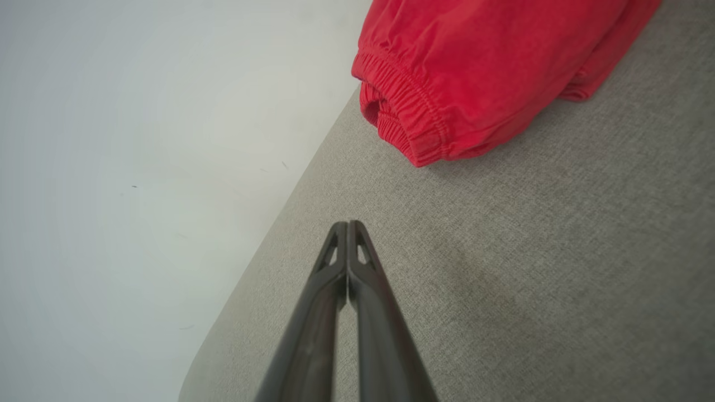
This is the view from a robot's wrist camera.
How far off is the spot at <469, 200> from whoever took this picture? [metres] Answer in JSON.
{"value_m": 0.163}
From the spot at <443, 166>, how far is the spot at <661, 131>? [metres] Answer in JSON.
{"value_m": 0.106}
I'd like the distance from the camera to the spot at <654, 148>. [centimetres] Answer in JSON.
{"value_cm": 10.7}
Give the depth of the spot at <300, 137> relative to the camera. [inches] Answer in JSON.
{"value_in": 21.3}
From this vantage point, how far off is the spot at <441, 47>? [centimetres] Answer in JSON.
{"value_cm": 12.2}
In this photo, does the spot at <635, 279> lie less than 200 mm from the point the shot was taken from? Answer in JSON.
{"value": true}
